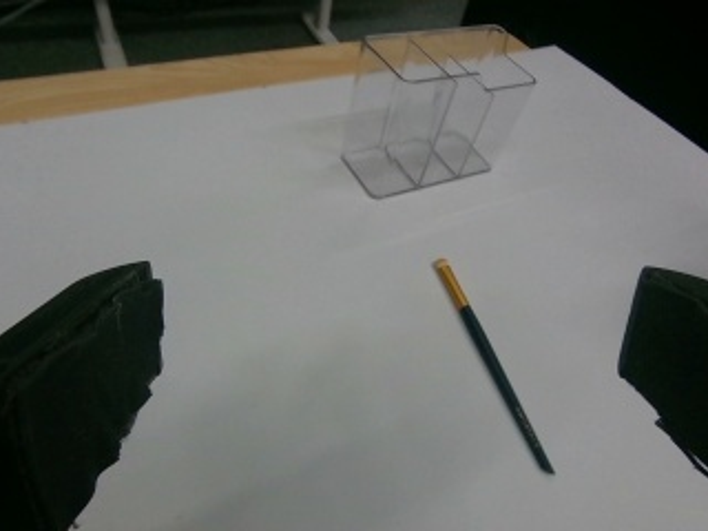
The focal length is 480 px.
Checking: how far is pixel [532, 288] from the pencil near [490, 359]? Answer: 0.077m
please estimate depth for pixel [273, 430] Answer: 0.251m
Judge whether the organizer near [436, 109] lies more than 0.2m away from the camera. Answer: yep
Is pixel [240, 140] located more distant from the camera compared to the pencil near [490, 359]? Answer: yep
